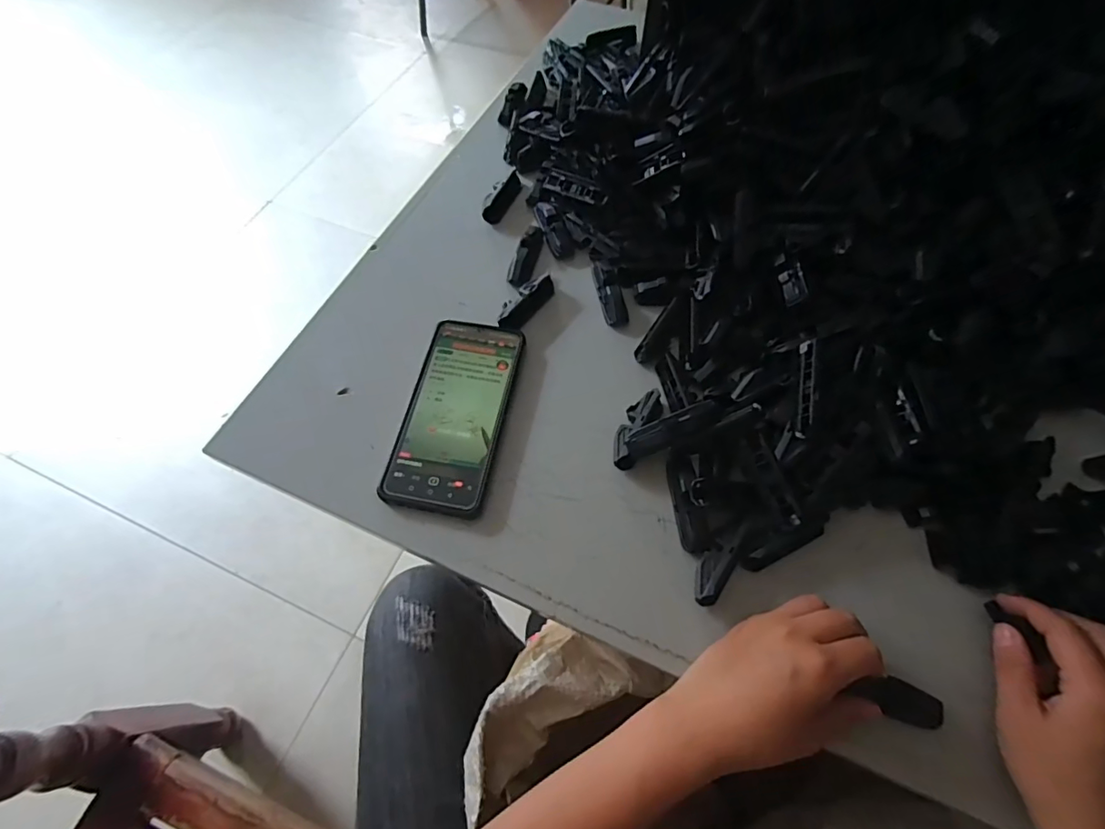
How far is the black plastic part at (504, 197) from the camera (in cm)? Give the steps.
Edge pixels: (517, 172), (484, 221)
Real size parallel to the image plane ≈ 6.1 cm
Size in pixels = √((517 - 484)² + (221 - 172)²) = 59 px
Focal length ≈ 510 px
Depth = focal length · real size / size in pixels = 510 · 6.1 / 59 = 52.7 cm
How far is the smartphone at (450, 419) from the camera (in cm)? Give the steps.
Edge pixels: (476, 324), (426, 511)
Real size parallel to the image plane ≈ 15.8 cm
Size in pixels = √((476 - 426)² + (511 - 324)²) = 194 px
Depth = focal length · real size / size in pixels = 510 · 15.8 / 194 = 41.5 cm
